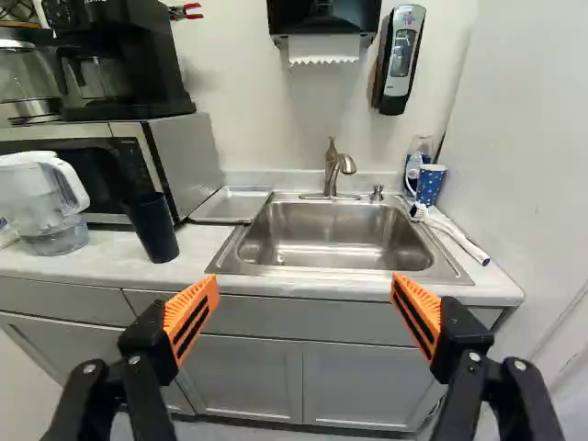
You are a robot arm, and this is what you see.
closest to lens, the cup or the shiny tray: cup
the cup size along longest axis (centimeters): 16.8
